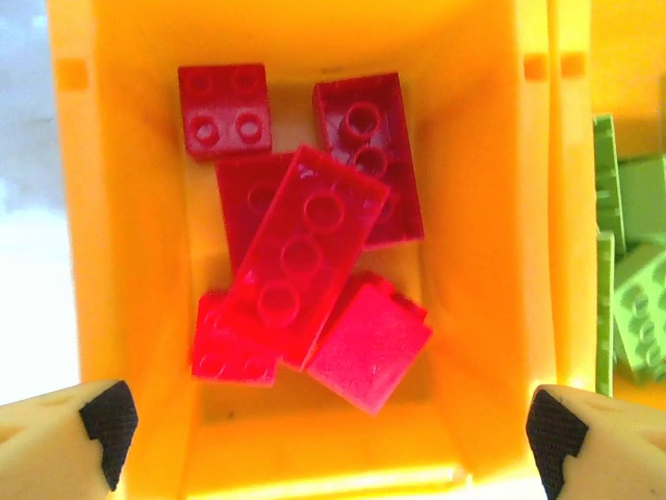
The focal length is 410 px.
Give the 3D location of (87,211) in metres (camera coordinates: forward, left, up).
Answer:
(0.093, 0.055, 0.010)

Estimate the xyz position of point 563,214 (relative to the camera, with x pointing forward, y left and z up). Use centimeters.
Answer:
(10.6, -6.2, 1.0)

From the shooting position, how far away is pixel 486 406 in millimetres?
132

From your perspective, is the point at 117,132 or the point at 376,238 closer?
the point at 117,132

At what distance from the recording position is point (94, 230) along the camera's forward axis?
9.4 centimetres

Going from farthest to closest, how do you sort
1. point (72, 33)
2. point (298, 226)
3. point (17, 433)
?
point (298, 226)
point (72, 33)
point (17, 433)

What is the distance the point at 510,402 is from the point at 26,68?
0.213 m

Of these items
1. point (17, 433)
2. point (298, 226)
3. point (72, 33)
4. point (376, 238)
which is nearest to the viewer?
point (17, 433)

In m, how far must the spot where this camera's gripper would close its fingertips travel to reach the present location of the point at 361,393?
0.058

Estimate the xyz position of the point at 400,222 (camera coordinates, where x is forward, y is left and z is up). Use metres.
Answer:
(0.158, -0.028, 0.012)

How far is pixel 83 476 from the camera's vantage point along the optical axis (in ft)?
0.254

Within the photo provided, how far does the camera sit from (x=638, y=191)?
164 millimetres

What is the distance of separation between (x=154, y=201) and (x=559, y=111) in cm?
11.6

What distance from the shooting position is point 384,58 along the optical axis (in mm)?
150

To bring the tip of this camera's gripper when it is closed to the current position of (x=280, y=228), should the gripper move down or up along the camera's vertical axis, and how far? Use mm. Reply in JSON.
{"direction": "up", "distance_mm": 42}

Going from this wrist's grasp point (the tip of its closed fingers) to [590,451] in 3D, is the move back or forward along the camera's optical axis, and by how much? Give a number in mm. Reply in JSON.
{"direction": "back", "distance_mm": 21}

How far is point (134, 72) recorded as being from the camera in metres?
0.111

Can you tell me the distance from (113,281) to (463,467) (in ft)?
0.420

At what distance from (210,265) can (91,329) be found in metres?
0.077

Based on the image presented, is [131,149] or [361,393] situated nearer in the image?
[131,149]

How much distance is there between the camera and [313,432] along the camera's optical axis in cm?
16.4

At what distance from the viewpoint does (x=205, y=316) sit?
0.149m

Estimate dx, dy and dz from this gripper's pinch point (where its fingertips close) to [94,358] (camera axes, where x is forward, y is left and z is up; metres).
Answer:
(0.002, 0.055, 0.009)

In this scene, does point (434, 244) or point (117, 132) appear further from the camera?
point (434, 244)

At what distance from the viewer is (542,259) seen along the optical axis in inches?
4.19

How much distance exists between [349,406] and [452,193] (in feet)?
0.333

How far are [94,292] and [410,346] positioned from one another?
10.4cm
